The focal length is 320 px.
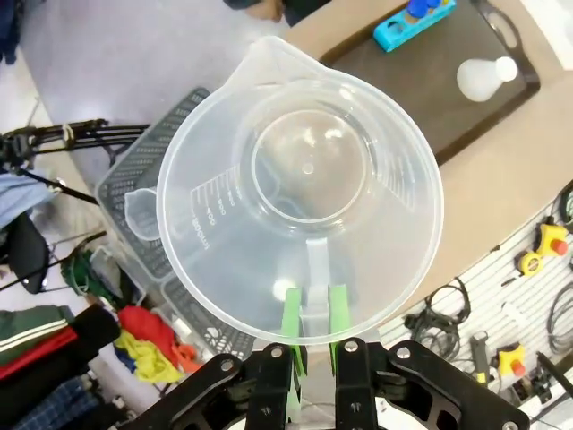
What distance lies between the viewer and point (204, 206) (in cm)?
13.9

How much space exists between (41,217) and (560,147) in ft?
8.696

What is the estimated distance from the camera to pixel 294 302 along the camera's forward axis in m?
0.127

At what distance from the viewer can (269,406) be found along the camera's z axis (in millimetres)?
79

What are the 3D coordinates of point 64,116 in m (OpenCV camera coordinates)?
(-1.415, -0.650, 1.619)

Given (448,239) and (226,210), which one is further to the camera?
(448,239)

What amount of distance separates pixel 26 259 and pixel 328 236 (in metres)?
1.917

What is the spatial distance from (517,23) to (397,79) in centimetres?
32.9

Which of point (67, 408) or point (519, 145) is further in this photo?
point (67, 408)

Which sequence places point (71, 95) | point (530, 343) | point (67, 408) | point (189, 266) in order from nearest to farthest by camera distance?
point (189, 266) → point (530, 343) → point (67, 408) → point (71, 95)

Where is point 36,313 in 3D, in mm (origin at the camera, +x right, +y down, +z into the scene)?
(-1003, 369, 968)

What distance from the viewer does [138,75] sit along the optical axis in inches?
59.29

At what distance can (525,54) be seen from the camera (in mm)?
465

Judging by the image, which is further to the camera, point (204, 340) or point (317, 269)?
point (204, 340)

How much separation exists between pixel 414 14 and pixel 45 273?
6.324 feet

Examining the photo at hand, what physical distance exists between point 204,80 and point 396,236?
1.585 m

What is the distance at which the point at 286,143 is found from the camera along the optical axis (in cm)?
18.4

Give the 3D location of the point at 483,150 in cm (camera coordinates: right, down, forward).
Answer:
(38.1, -13.7, 55.3)

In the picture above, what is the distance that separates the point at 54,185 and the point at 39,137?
0.670ft

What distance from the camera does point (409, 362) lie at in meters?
0.093

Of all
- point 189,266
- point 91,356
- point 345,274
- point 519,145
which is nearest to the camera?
point 189,266

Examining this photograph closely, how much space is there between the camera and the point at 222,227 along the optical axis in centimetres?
14.8

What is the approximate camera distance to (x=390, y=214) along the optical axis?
0.477ft
